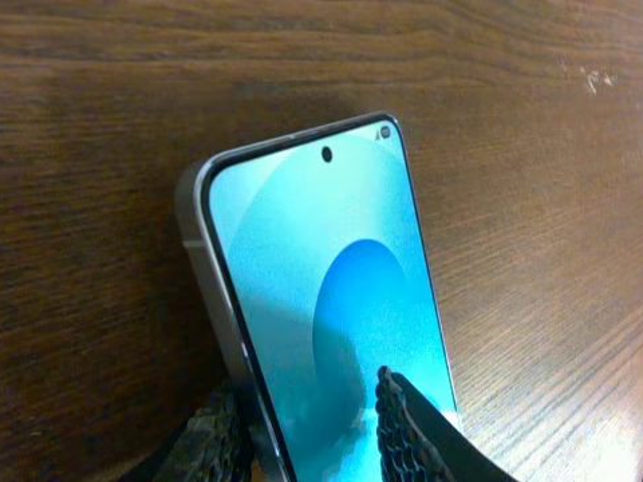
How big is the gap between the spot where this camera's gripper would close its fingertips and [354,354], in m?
0.013

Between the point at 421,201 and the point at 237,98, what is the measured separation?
0.220ft

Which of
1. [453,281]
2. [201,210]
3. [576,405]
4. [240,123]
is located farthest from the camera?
[576,405]

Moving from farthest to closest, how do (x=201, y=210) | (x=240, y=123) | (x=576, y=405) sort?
1. (x=576, y=405)
2. (x=240, y=123)
3. (x=201, y=210)

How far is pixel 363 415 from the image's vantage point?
9.9cm

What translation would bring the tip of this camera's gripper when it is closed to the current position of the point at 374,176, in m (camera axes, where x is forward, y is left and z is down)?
(0.011, -0.015, -0.050)

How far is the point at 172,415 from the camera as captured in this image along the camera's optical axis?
0.297 feet

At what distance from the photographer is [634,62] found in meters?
0.252

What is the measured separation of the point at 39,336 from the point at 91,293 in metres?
0.011

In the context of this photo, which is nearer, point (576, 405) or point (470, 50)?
point (470, 50)

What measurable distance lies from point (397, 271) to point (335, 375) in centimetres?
3.2

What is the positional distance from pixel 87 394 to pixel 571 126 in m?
0.218

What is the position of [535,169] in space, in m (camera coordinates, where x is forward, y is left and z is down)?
(0.182, -0.090, -0.030)

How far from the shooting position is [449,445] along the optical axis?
0.063 metres

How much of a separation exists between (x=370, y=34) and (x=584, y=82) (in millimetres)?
146

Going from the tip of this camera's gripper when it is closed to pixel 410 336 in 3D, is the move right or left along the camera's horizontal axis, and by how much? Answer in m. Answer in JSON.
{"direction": "right", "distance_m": 0.025}

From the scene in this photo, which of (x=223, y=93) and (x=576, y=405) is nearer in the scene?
(x=223, y=93)

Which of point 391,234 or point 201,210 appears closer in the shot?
point 201,210

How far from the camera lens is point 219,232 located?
0.078 meters

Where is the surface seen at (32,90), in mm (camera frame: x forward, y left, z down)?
(74, 50, -26)

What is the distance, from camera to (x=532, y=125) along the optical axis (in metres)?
0.180

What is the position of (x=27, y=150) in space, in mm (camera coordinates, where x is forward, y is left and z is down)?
(74, 51, -16)

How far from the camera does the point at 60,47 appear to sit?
0.251 feet

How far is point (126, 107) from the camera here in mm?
84

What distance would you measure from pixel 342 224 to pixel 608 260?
0.203 meters

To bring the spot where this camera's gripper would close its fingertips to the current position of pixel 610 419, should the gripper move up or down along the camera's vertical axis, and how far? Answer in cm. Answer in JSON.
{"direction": "down", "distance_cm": 6.6}

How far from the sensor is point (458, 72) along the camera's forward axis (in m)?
0.148
